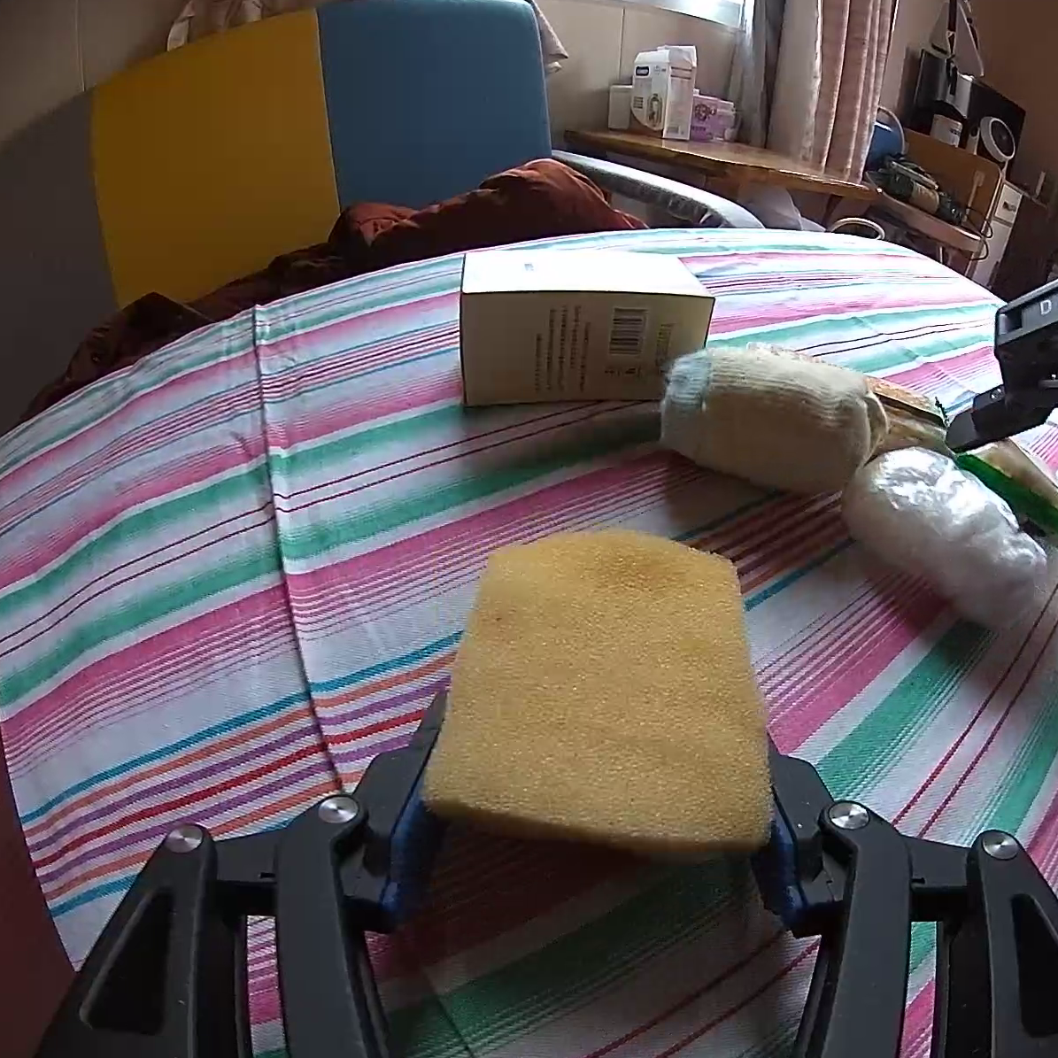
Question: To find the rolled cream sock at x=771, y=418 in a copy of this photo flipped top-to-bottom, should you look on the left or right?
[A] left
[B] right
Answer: [B] right

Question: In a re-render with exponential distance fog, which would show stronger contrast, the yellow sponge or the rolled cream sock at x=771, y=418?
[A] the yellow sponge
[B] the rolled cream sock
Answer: [A] the yellow sponge

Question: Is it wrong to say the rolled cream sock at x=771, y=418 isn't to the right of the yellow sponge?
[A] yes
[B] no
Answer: [A] yes

